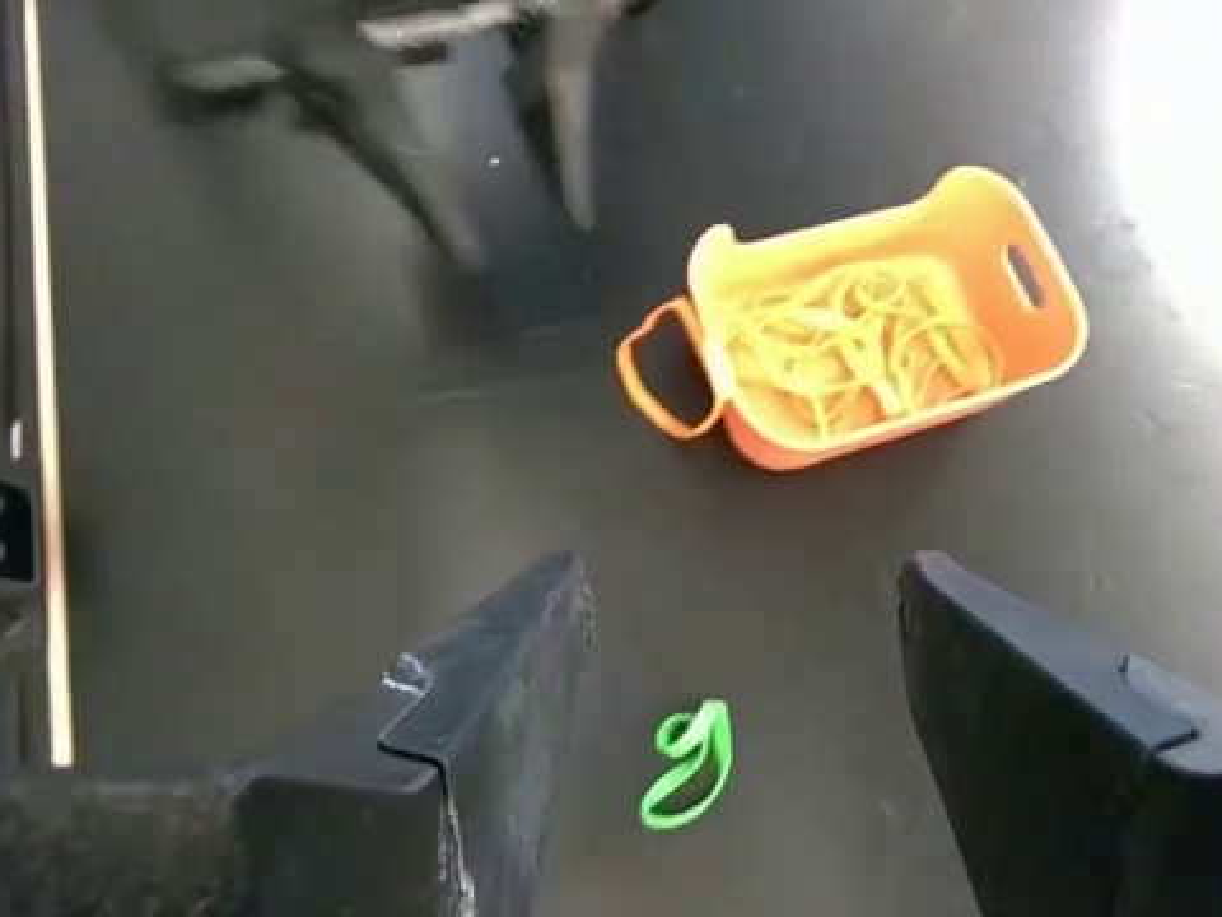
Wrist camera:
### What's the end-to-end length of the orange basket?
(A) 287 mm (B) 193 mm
(B)

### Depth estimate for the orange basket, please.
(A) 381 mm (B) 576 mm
(A)

